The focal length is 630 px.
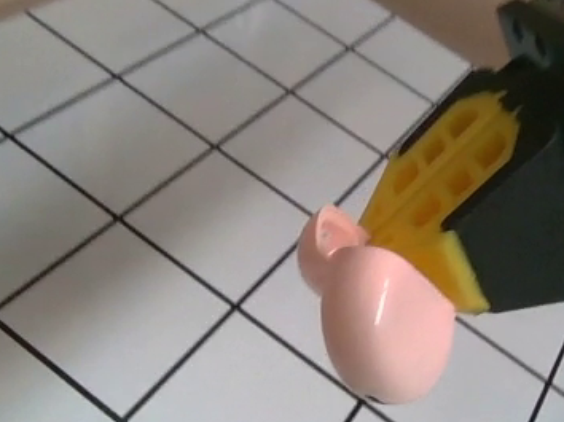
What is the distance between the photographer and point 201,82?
1.764 ft

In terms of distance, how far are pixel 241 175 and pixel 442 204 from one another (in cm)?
32.0

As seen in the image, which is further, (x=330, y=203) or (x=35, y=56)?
(x=35, y=56)

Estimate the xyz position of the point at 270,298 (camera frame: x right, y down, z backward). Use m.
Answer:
(-0.007, 0.058, -0.417)

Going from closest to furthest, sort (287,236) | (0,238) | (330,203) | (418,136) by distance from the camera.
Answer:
1. (418,136)
2. (0,238)
3. (287,236)
4. (330,203)

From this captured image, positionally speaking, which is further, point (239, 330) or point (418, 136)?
point (239, 330)

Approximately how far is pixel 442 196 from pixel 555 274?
0.130 feet

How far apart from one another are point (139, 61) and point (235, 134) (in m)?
0.105

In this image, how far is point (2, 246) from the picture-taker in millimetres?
402

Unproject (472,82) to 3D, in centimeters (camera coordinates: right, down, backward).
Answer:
(5.8, -3.9, -19.1)

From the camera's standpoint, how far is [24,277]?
0.391m

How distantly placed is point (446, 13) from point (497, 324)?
40.1 cm

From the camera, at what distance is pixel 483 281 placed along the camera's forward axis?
0.558 feet

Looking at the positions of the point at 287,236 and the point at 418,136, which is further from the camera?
the point at 287,236

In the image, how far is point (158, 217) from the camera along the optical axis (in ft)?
1.445

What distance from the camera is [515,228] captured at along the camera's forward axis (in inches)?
6.37

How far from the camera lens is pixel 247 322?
40.2 centimetres

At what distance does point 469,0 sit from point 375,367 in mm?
623

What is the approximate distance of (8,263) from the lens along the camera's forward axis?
0.396m

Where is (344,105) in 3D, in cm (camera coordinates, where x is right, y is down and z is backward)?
(5.6, -9.2, -55.9)

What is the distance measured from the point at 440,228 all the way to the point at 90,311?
0.276 m

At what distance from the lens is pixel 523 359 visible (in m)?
0.426

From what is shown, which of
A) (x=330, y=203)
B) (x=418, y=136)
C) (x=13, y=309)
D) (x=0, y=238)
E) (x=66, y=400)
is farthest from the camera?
(x=330, y=203)
